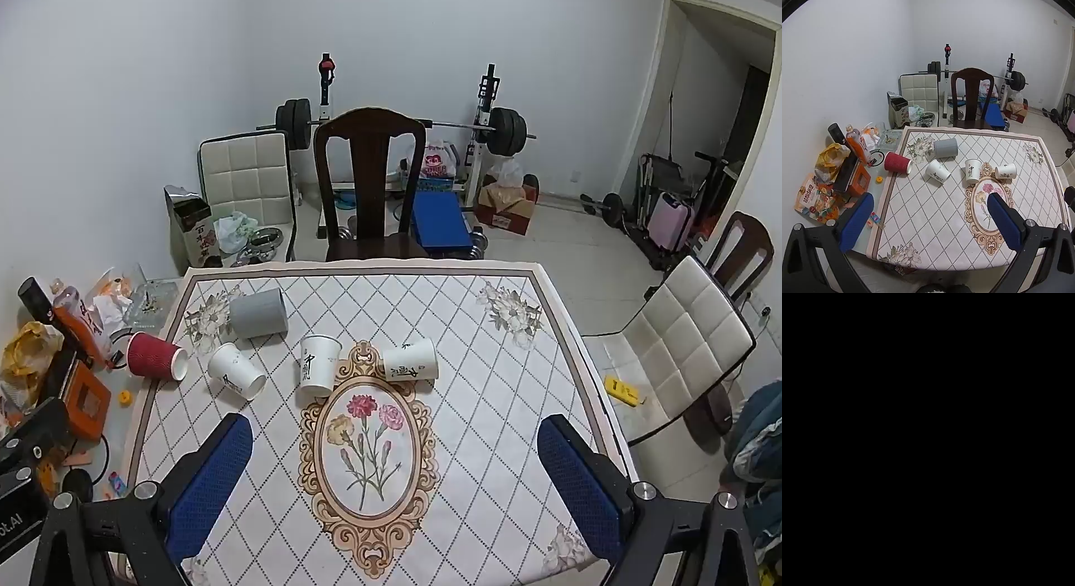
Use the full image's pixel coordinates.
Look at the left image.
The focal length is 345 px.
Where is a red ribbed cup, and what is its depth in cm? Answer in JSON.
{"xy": [156, 357], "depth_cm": 50.9}
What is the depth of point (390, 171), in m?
2.215
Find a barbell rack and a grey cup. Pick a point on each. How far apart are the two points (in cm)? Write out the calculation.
Barbell rack: pixel (482, 118), depth ≈ 184.1 cm
Grey cup: pixel (258, 312), depth ≈ 58.9 cm
Difference across the image ≈ 147.9 cm
Depth difference = 184.1 − 58.9 = 125.2 cm
Total distance = √(difference across the image² + depth difference²) = √(147.9² + 125.2²) = 193.8 cm
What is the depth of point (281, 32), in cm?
148.6
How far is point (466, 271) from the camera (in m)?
0.799
